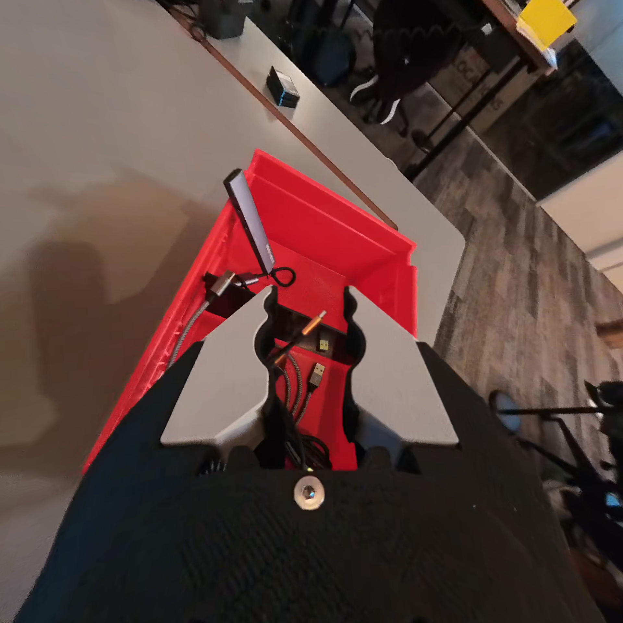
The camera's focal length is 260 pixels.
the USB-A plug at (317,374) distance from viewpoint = 0.303m
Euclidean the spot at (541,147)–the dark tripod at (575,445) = 3.118m
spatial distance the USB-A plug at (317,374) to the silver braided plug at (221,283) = 0.159m
